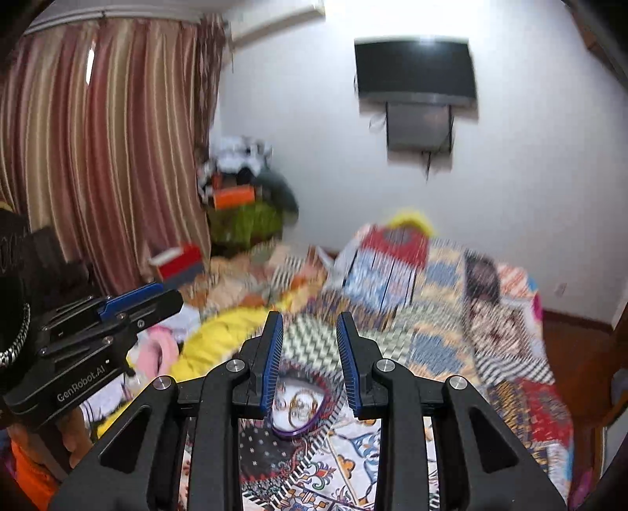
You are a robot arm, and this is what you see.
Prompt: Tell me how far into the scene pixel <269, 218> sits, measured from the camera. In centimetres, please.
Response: approx. 180.8 centimetres

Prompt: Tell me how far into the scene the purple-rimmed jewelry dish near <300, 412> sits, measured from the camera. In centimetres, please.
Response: approx. 31.5 centimetres

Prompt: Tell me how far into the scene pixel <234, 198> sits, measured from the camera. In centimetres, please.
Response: approx. 153.2 centimetres

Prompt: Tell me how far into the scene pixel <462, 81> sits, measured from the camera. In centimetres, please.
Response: approx. 86.1 centimetres

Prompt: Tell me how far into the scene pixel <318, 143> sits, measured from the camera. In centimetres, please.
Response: approx. 156.7 centimetres

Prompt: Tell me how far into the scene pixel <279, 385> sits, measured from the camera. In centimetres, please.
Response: approx. 36.4 centimetres

